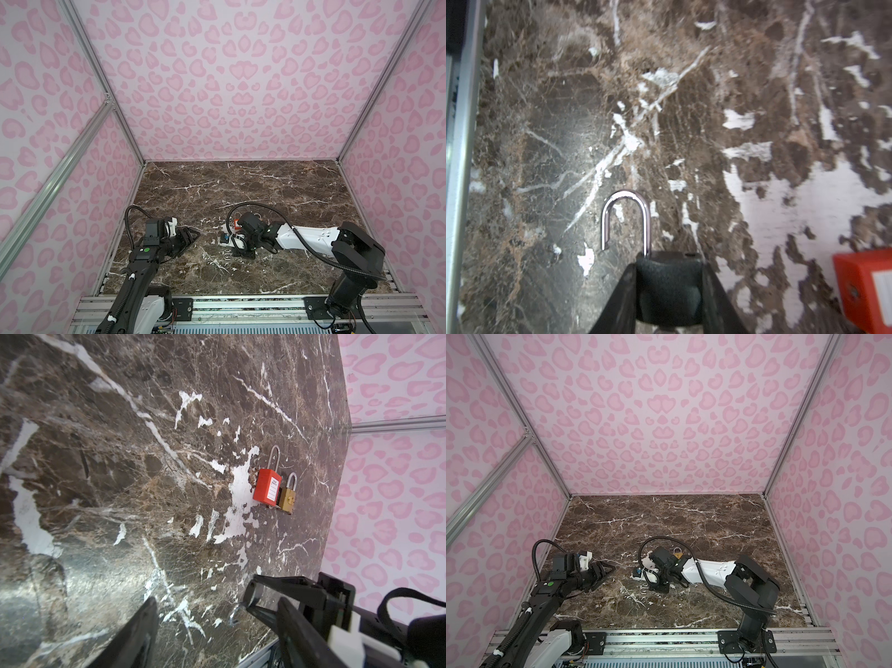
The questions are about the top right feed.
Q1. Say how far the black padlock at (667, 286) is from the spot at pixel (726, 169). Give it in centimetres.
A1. 8.6 cm

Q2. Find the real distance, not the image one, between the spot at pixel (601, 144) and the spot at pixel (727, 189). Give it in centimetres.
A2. 9.9 cm

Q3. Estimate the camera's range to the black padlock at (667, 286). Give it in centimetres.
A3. 8.3 cm

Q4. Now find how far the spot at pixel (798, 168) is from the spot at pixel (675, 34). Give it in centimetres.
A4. 13.8 cm

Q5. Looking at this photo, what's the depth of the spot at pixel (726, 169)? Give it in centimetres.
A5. 14.0 cm

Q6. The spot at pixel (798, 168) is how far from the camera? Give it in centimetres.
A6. 14.0 cm

